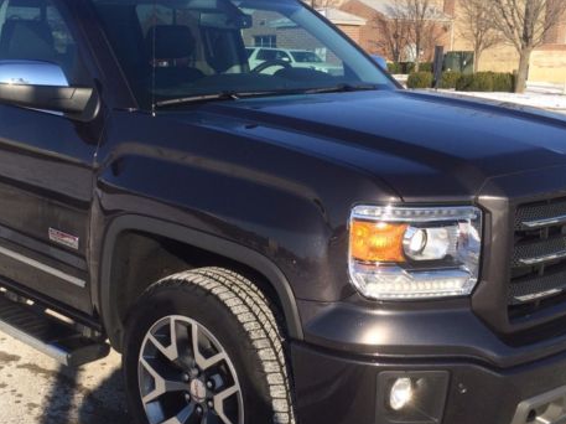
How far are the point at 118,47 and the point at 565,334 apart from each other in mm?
2047

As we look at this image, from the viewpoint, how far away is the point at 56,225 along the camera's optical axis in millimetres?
3629

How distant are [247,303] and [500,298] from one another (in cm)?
82

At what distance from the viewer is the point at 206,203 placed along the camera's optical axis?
294 cm

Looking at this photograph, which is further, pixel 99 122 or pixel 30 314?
pixel 30 314

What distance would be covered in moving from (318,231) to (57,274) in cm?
155

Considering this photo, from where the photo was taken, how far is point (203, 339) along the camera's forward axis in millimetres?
3061

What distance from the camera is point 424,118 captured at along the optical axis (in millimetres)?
3362

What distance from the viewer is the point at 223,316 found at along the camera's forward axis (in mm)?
2879

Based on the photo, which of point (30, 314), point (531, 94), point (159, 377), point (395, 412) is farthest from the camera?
point (531, 94)

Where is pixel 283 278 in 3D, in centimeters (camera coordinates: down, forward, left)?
(21, 272, 0)

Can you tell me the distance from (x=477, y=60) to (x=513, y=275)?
53.8 metres

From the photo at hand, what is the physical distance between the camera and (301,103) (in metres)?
3.54

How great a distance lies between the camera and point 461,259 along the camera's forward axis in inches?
105

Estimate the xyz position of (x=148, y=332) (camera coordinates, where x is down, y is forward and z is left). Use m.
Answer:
(0.45, 3.22, 0.51)

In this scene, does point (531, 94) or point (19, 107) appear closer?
point (19, 107)

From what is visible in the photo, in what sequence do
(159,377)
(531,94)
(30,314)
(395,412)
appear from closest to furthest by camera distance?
1. (395,412)
2. (159,377)
3. (30,314)
4. (531,94)

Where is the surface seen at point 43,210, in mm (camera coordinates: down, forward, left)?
(-9, 3675, 1029)

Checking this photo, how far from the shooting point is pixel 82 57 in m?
3.58

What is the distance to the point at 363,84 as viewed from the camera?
424 cm

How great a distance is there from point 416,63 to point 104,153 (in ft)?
132

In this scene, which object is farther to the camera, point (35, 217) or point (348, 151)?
point (35, 217)

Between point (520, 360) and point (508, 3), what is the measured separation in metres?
32.0
